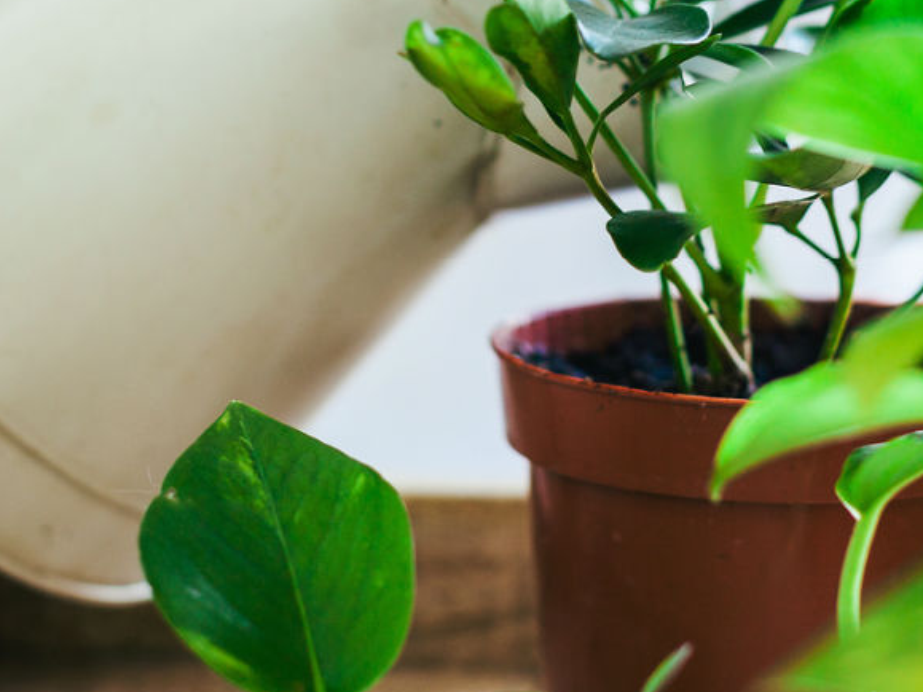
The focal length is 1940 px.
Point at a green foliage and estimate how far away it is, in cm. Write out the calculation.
Pixel: (281, 562)
Endpoints: (192, 445), (372, 684)
Size in the image = √((372 - 192)² + (684 - 445)²) = 299 px
True size ≈ 5.9 cm
Depth = focal length · true size / size in the image = 1940 · 5.9 / 299 = 38.3 cm
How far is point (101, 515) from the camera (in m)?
0.513
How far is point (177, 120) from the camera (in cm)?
47.2
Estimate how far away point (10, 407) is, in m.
0.486
